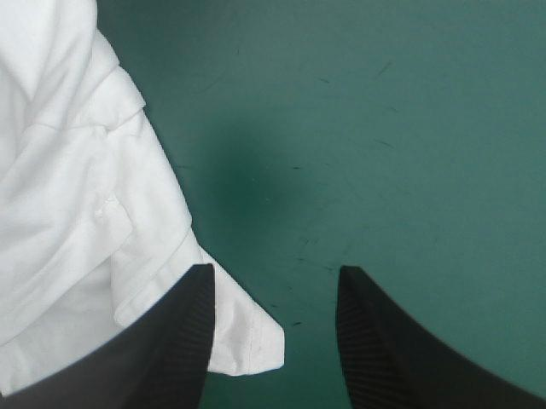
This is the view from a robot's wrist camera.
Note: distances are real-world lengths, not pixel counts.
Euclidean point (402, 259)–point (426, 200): 0.040 m
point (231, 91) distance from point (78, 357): 0.184 m
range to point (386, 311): 0.092 m
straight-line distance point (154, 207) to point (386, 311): 0.182 m
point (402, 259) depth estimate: 0.270 m
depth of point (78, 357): 0.256 m
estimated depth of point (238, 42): 0.247 m
